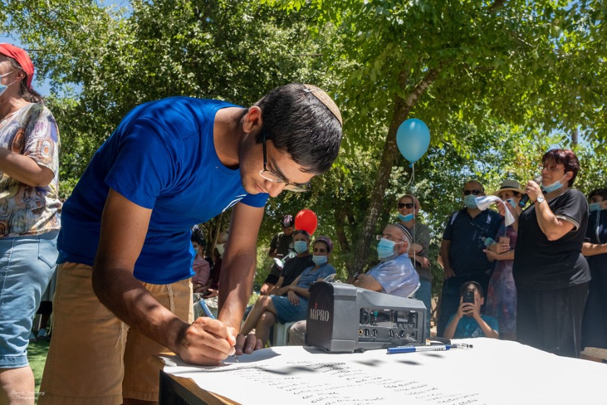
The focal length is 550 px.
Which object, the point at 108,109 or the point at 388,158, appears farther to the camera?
the point at 108,109

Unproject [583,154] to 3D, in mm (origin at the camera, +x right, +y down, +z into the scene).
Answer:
(7951, -1372, 15766)

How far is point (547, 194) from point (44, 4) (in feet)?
33.7

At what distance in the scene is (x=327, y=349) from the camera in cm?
187

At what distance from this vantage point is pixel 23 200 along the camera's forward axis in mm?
2439

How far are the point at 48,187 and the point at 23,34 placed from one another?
1227cm

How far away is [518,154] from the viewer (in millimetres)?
18938

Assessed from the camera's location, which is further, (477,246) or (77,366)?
(477,246)

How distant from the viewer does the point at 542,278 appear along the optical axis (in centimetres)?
419

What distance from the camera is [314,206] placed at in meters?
17.7

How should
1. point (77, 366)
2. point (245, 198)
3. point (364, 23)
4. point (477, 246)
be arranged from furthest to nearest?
point (364, 23), point (477, 246), point (245, 198), point (77, 366)

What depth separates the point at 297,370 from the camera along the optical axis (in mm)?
1498

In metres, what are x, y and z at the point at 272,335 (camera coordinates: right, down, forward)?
(-0.36, 1.53, 6.39)

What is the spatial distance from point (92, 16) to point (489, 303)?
35.5 feet

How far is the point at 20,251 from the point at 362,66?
20.5ft

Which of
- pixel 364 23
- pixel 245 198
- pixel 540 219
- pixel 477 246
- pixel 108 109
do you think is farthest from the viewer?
pixel 108 109

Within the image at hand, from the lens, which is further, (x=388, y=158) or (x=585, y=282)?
(x=388, y=158)

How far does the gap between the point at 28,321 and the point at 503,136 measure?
19392 mm

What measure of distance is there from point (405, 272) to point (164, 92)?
9318mm

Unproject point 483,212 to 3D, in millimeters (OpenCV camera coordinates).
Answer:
(1873, 109, 5777)

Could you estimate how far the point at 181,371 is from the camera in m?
1.41

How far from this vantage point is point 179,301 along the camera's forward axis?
2.08 m

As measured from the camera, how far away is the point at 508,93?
8711 millimetres
